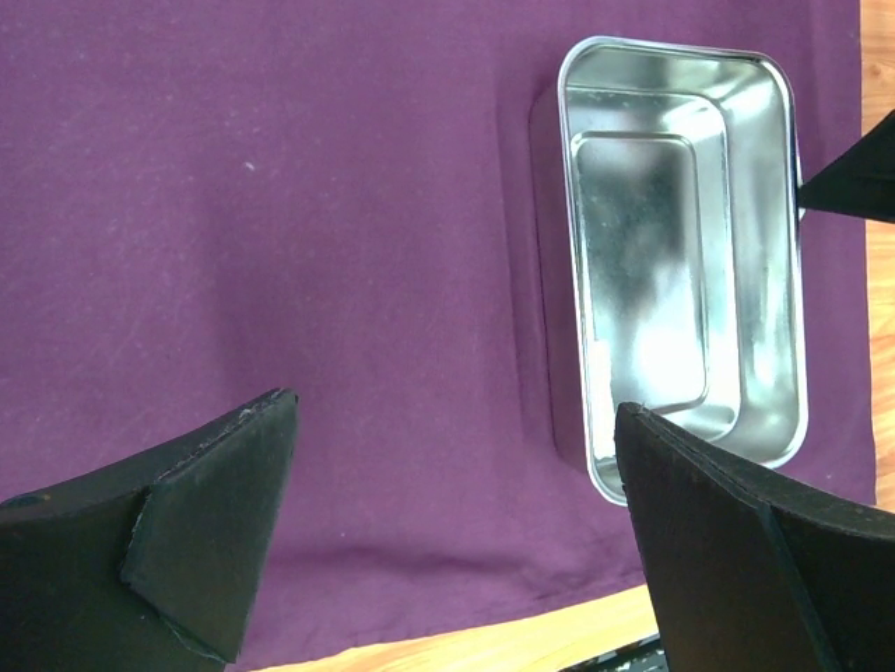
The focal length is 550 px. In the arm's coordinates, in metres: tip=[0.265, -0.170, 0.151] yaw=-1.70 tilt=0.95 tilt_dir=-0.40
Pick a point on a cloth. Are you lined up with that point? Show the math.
Cloth: pixel (262, 195)
Going straight down, the gripper lands at: (364, 382)
Error right in the image ≈ -0.052 m
Error up in the image ≈ 0.088 m
Image right, in the arm's axes = (cos(yaw), sin(yaw)) = (cos(-1.70), sin(-1.70)) = (-0.129, -0.992)
Image up, in the arm's axes = (-sin(yaw), cos(yaw)) = (0.992, -0.129)
Move = error right × image right + error up × image up = -0.052 × (-0.129, -0.992) + 0.088 × (0.992, -0.129) = (0.094, 0.040) m
Target = tip + move = (0.265, -0.170) + (0.094, 0.040) = (0.359, -0.130) m
Distance to move = √(0.094² + 0.040²) = 0.102 m
Lined up (within 0.02 m)? 0.102 ≥ 0.02, so no
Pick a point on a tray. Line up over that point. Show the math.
Tray: pixel (669, 237)
Going straight down, the gripper lands at: (364, 382)
Error right in the image ≈ 0.189 m
Error up in the image ≈ 0.092 m
Image right, in the arm's axes = (cos(yaw), sin(yaw)) = (cos(-1.70), sin(-1.70)) = (-0.129, -0.992)
Image up, in the arm's axes = (-sin(yaw), cos(yaw)) = (0.992, -0.129)
Move = error right × image right + error up × image up = 0.189 × (-0.129, -0.992) + 0.092 × (0.992, -0.129) = (0.067, -0.199) m
Target = tip + move = (0.265, -0.170) + (0.067, -0.199) = (0.332, -0.369) m
Distance to move = √(0.067² + (-0.199)²) = 0.210 m
Lined up before the move (within 0.02 m)? 0.210 ≥ 0.02, so no
